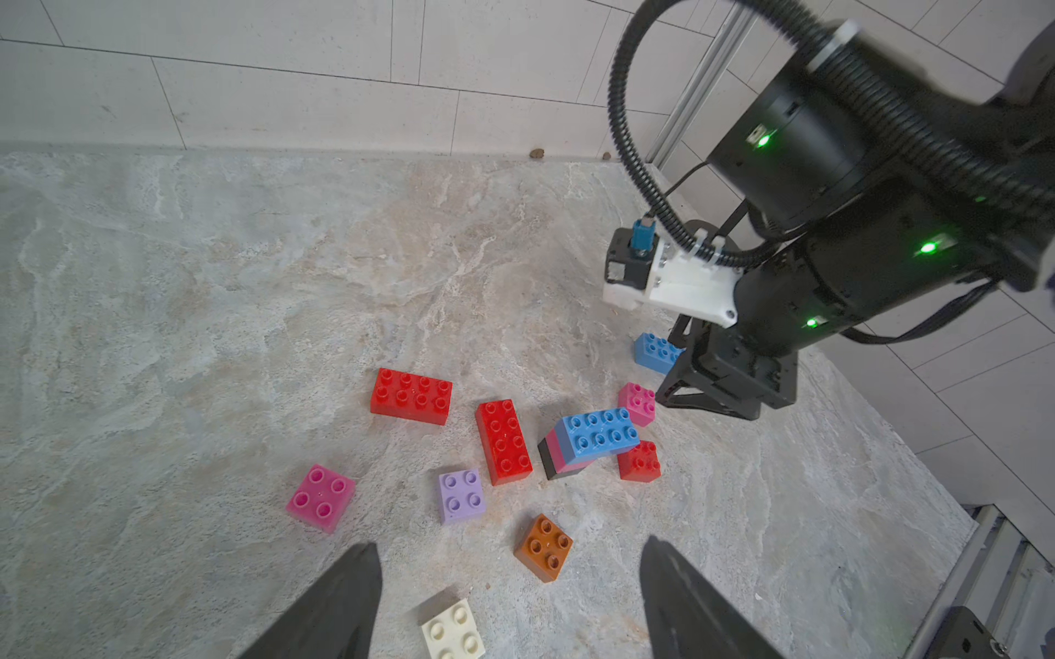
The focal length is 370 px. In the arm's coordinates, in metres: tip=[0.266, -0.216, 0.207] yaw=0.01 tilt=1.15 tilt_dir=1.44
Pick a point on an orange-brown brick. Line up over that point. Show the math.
Orange-brown brick: pixel (544, 550)
Going straight down, the gripper lands at: (424, 613)
Error right in the picture ~ 0.080 m
Error up in the picture ~ 0.035 m
Picture right, in the arm's axes = (cos(yaw), sin(yaw)) = (cos(0.01), sin(0.01)) = (1.000, 0.010)
Picture up, in the arm's axes = (-sin(yaw), cos(yaw)) = (-0.010, 1.000)
Move = error right * picture right + error up * picture up = 0.080 * (1.000, 0.010) + 0.035 * (-0.010, 1.000) = (0.080, 0.036) m
New position = tip + move = (0.266, -0.216) + (0.080, 0.036) = (0.346, -0.180) m
Length of the move = sqrt(0.080**2 + 0.036**2) = 0.088 m
Lined up before the move (within 0.02 m)? 0.088 >= 0.02, so no
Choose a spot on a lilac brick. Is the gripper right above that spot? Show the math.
Lilac brick: pixel (463, 504)
Going straight down, the gripper lands at: (424, 613)
Error right in the picture ~ 0.018 m
Error up in the picture ~ 0.060 m
Picture right, in the arm's axes = (cos(yaw), sin(yaw)) = (cos(0.01), sin(0.01)) = (1.000, 0.010)
Picture up, in the arm's axes = (-sin(yaw), cos(yaw)) = (-0.010, 1.000)
Move = error right * picture right + error up * picture up = 0.018 * (1.000, 0.010) + 0.060 * (-0.010, 1.000) = (0.017, 0.060) m
New position = tip + move = (0.266, -0.216) + (0.017, 0.060) = (0.283, -0.156) m
Length of the move = sqrt(0.017**2 + 0.060**2) = 0.062 m
Lined up (within 0.02 m)? 0.062 >= 0.02, so no
